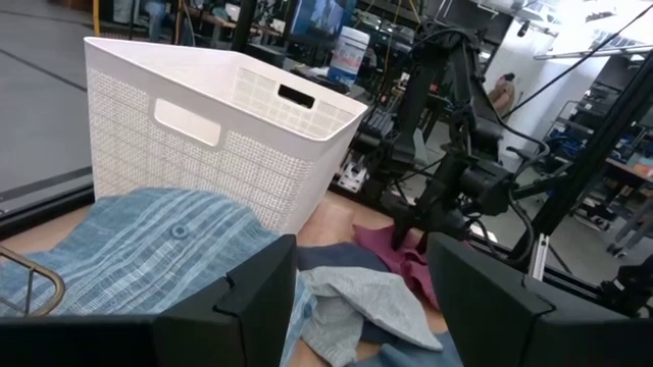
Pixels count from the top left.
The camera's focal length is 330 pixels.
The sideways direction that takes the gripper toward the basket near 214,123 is left.
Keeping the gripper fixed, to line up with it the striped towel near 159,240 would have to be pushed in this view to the right.
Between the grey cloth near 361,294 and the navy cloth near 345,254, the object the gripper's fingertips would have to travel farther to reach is the navy cloth.
